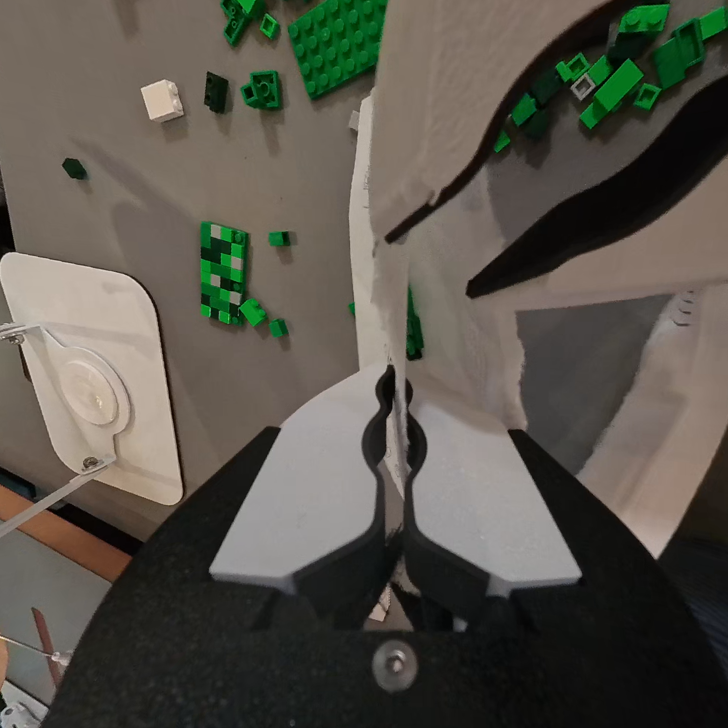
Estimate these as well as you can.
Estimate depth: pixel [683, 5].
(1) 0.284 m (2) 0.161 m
2
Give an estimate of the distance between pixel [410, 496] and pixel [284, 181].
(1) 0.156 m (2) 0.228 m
2
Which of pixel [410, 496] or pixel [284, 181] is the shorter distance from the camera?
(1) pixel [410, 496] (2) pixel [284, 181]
1
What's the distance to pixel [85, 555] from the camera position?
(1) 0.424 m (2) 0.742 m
1
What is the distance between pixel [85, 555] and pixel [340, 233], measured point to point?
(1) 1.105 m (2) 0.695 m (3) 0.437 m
3
